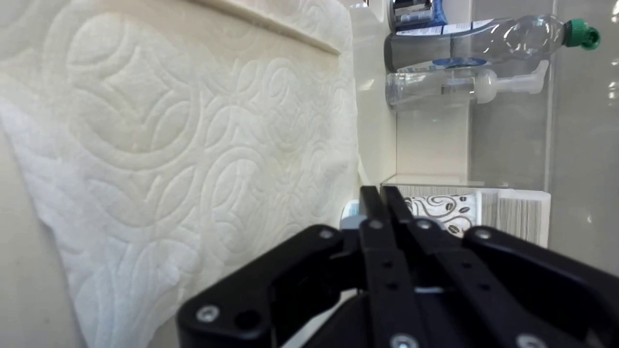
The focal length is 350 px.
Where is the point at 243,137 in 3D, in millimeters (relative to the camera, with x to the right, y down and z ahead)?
(-34, -18, 173)

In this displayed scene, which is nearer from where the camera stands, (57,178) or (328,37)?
(57,178)

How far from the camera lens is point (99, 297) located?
10.5 centimetres

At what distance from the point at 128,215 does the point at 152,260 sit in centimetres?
1.9

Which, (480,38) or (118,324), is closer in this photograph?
(118,324)

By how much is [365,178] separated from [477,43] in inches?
8.51

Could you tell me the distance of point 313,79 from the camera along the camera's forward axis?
0.249 metres

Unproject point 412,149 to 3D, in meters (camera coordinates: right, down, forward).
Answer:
(0.155, -0.039, 0.547)

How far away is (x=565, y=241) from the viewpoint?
1.623 ft

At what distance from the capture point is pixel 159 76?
0.125 metres

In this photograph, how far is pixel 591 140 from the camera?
464 mm

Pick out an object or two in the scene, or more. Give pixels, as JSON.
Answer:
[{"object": "clear dispenser", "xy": [440, 89]}]

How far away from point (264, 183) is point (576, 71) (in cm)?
47.7

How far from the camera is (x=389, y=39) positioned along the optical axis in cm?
46.5

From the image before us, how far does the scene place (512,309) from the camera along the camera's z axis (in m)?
0.077

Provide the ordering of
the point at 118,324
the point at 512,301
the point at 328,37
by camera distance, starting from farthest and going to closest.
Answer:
the point at 328,37 > the point at 118,324 > the point at 512,301

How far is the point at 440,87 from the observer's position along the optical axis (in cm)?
46.3
